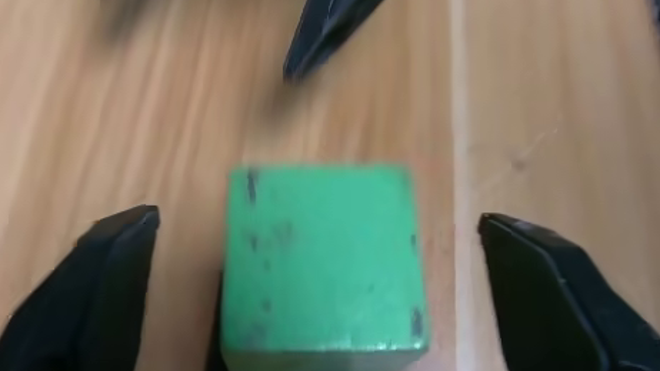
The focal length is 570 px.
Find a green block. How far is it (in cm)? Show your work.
Location: (322, 257)
Endpoints: (223, 272), (422, 272)
Size in pixels = 422 - 223 = 199 px
Physical size ≈ 4.1 cm
Depth = focal length × physical size / size in pixels = 570 × 4.1 / 199 = 11.7 cm
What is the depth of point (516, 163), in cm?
21.8
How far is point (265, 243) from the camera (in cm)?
12.0
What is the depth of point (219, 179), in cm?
21.6
